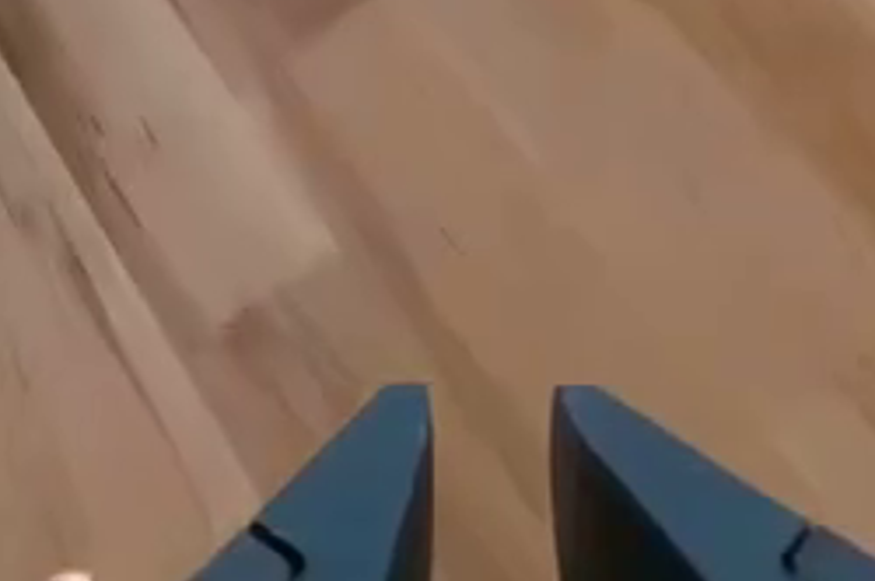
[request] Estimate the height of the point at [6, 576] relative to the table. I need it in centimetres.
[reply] 0.0
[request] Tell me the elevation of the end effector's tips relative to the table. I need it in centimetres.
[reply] 11.3
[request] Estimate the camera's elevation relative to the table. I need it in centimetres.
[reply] 21.9
